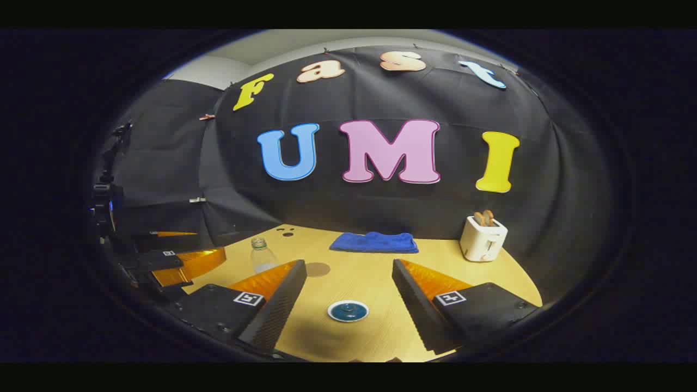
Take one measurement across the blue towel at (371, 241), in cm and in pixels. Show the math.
True size ≈ 33.3 cm
Edges: (334, 241), (415, 243)
Size in pixels = √((415 - 334)² + (243 - 241)²) = 81 px
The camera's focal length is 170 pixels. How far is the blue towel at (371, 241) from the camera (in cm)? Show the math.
Distance = focal length · true size / size in pixels = 170 · 33.3 / 81 = 69.9 cm
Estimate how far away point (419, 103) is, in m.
0.536
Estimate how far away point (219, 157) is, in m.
0.801
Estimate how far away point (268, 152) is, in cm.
75.7
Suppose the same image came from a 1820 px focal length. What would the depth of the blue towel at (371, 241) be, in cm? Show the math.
Distance = focal length · true size / size in pixels = 1820 · 33.3 / 81 = 748.2 cm
